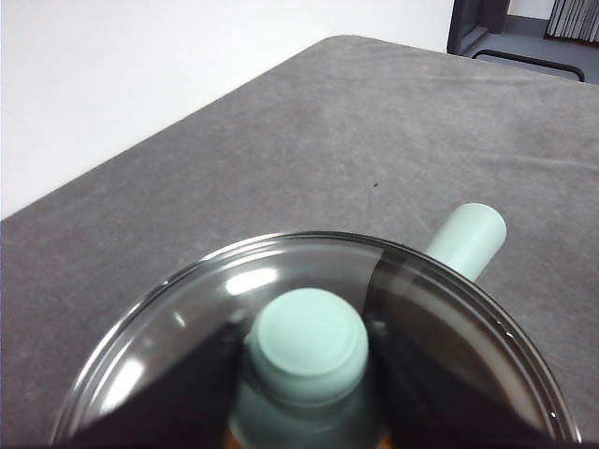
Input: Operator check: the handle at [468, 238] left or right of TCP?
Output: Right.
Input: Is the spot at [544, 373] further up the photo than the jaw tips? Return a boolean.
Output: False.
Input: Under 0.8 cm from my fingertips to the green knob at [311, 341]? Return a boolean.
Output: False
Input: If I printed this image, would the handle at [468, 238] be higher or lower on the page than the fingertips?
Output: Higher.
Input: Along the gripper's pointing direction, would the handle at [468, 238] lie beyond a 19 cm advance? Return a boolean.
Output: False
